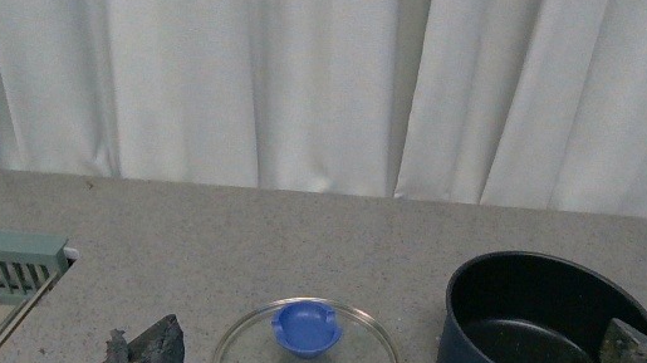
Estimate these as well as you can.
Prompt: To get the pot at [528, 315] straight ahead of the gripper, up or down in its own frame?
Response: Down

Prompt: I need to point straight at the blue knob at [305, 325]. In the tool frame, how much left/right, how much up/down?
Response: Left: 4.1 cm / down: 21.1 cm

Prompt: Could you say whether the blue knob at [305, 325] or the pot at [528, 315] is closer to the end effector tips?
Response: The blue knob

